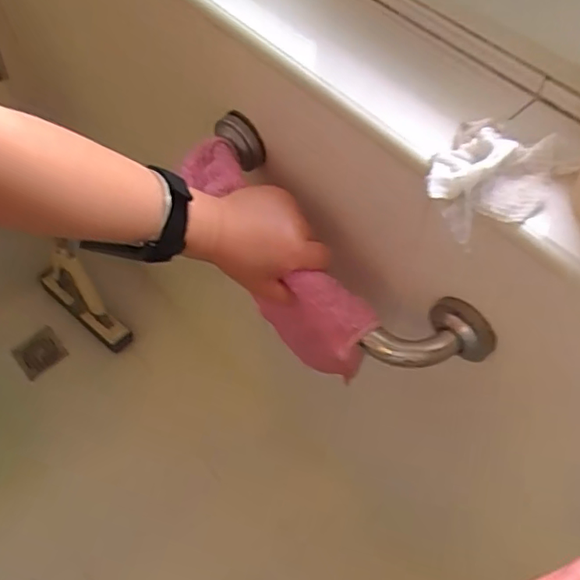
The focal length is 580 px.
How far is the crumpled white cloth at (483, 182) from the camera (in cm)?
38.1
